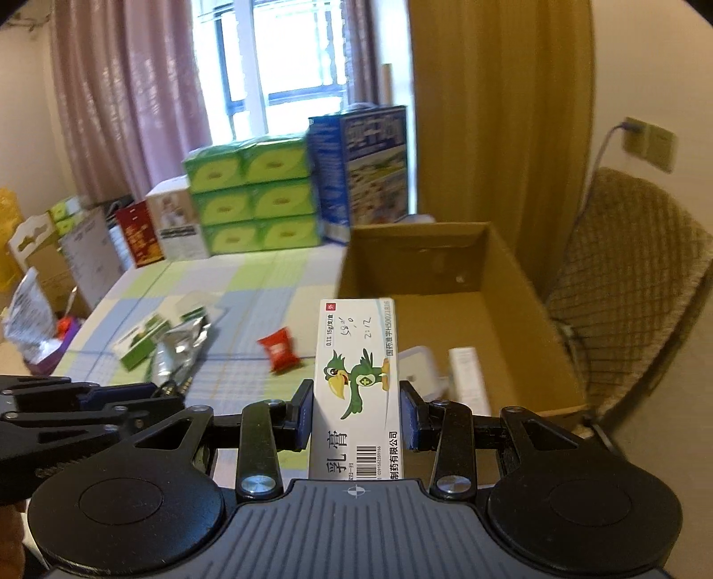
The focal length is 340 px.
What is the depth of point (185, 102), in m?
1.233
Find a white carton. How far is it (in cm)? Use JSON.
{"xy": [355, 443], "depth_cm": 11.8}
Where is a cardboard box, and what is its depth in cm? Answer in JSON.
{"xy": [459, 290], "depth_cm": 53.9}
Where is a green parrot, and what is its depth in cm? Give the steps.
Location: (362, 374)
Opposite edges: (330, 388), (388, 365)
Size in pixels = √((388 - 330)² + (388 - 365)²) = 62 px
Actual size ≈ 2.6 cm
Distance = focal length · actual size / size in pixels = 340 · 2.6 / 62 = 14.3 cm
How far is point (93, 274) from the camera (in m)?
1.112
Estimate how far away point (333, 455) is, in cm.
11.6
